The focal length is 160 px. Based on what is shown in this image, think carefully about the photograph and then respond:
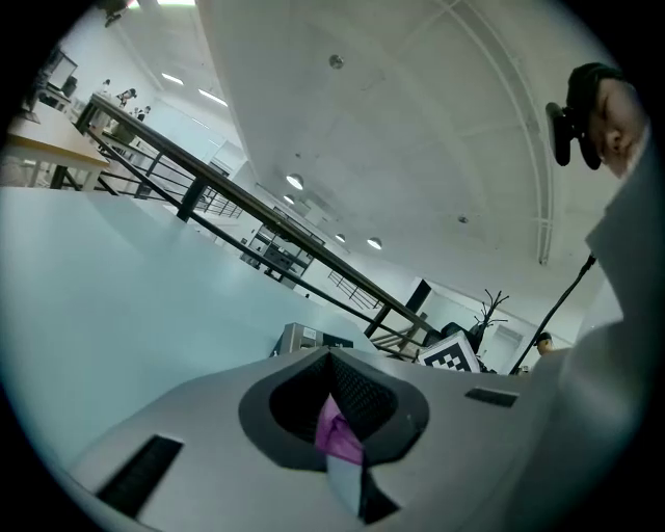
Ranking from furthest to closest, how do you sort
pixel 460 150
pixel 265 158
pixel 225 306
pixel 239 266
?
pixel 265 158 > pixel 460 150 > pixel 239 266 > pixel 225 306

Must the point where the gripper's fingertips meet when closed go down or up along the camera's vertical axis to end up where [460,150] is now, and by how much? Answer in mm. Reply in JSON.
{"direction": "up", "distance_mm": 1536}

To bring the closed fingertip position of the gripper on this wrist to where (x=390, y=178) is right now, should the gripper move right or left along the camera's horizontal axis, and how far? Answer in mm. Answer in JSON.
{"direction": "right", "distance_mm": 1050}

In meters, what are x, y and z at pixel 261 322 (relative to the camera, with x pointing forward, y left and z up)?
(0.349, 0.172, -0.141)

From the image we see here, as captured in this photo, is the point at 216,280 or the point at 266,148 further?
the point at 266,148

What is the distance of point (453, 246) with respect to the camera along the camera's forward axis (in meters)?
2.804

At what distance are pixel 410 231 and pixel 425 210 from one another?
0.745 meters

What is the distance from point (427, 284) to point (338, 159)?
4.125 meters

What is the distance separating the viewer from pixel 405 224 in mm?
3296

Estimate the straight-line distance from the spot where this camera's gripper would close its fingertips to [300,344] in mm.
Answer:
144

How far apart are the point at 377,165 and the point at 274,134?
2.277 meters

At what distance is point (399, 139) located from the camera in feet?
6.002

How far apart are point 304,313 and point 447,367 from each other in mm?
500

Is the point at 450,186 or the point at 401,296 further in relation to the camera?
the point at 401,296

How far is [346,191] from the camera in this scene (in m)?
3.611

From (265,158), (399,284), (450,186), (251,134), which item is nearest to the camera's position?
(450,186)

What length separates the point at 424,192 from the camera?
7.768ft

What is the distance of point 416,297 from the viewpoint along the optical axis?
416.9cm

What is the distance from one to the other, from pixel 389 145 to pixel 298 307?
8.727ft

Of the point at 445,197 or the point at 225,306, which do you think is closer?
the point at 225,306

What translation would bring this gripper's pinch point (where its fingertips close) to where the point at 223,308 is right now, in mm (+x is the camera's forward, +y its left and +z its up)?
(186, 244, -41)

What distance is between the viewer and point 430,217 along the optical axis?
269.9 cm

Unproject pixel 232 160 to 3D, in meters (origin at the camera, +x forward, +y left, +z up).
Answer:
(3.472, 2.790, 2.918)

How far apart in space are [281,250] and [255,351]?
6151mm

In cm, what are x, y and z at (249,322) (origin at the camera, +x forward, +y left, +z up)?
(31.8, 18.5, -13.1)

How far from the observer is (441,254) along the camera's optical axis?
3199 millimetres

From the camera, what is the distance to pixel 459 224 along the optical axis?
2.347m
